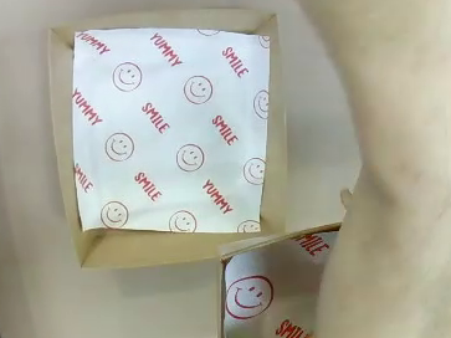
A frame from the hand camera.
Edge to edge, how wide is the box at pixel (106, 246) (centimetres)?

Looks like 14.1 centimetres.

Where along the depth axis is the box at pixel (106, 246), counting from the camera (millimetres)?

I'd estimate 279 millimetres.

